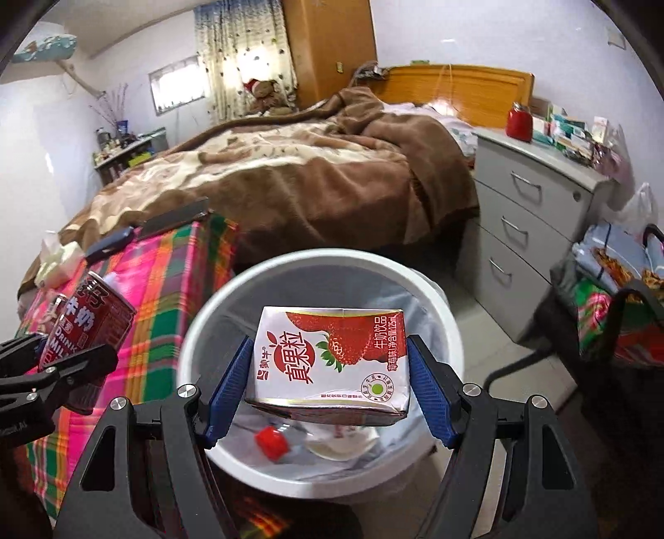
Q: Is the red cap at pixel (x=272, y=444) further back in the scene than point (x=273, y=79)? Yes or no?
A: No
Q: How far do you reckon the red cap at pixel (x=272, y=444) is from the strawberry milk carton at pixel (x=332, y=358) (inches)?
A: 5.2in
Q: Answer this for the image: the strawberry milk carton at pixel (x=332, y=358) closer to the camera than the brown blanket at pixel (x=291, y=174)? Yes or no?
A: Yes
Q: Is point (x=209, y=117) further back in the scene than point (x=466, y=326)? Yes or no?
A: Yes
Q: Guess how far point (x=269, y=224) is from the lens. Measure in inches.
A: 23.5in
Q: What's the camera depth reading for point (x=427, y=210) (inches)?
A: 25.4in
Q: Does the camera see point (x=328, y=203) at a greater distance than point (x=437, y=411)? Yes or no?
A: Yes
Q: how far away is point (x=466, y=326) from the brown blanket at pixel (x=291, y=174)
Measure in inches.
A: 27.8in
